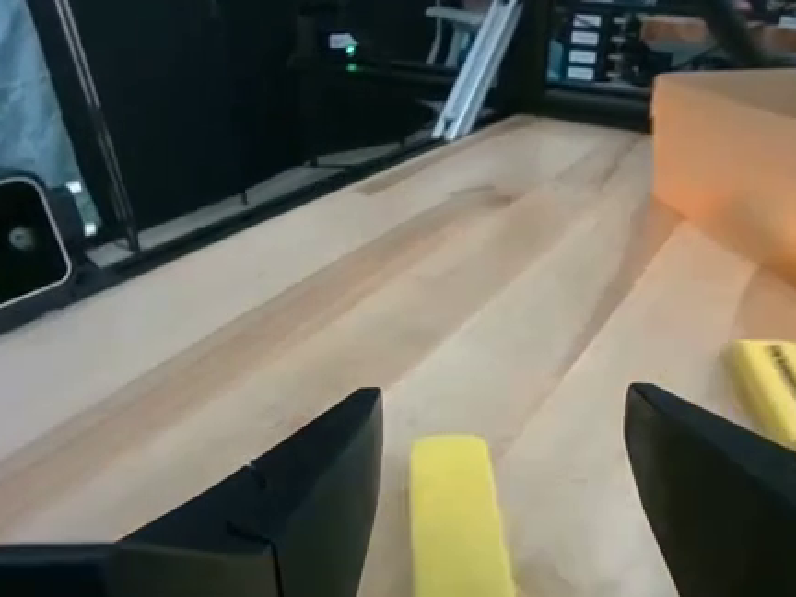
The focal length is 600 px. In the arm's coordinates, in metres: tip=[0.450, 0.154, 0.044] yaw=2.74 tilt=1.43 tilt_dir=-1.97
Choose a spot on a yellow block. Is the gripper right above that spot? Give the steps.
Yellow block: pixel (463, 538)
Spot straight below the gripper: (508, 567)
Offset right in the picture ≈ -0.009 m
Offset up in the picture ≈ 0.007 m
Picture right, in the arm's axes = (cos(yaw), sin(yaw)) = (cos(2.74), sin(2.74)) = (-0.920, 0.391)
Picture up, in the arm's axes = (-sin(yaw), cos(yaw)) = (-0.391, -0.920)
Move = offset right × picture right + offset up × picture up = -0.009 × (-0.920, 0.391) + 0.007 × (-0.391, -0.920) = (0.006, -0.010) m
Goal = tip + move = (0.450, 0.154) + (0.006, -0.010) = (0.456, 0.144) m
Length of the move = √(0.006² + (-0.010)²) = 0.012 m
Lined up (within 0.02 m)? 0.012 < 0.02, so yes
